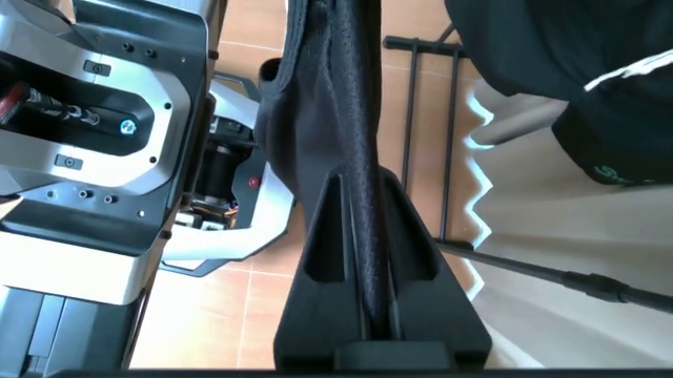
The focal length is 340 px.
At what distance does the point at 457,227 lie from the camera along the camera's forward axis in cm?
122.8

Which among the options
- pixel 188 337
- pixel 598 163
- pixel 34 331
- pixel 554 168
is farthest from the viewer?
pixel 188 337

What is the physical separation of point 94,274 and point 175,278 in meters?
0.935

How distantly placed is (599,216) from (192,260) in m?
1.073

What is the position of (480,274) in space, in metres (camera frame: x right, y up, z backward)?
(0.526, -0.306, -1.216)

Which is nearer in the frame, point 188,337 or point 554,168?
point 554,168

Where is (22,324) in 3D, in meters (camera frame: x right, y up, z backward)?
(-0.302, -0.131, -0.323)

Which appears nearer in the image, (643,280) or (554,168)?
(643,280)

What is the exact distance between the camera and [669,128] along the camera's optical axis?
17.89 inches

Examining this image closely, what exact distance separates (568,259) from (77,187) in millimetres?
986

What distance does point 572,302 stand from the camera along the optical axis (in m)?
0.800

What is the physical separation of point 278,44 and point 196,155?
35.12 inches

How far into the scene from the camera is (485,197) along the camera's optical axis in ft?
4.072

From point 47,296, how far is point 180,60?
280 millimetres

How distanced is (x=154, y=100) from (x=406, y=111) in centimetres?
101.8

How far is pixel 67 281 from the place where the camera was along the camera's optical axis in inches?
12.92

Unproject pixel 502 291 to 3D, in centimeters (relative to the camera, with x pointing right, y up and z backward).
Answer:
(56.0, -34.0, -112.3)

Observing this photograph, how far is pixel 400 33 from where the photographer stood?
4.123ft

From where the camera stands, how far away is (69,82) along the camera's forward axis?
1.162 ft

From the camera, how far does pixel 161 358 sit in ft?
3.830

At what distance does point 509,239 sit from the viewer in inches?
43.36

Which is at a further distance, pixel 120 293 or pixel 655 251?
pixel 655 251

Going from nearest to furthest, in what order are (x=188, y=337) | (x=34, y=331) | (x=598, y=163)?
(x=34, y=331), (x=598, y=163), (x=188, y=337)
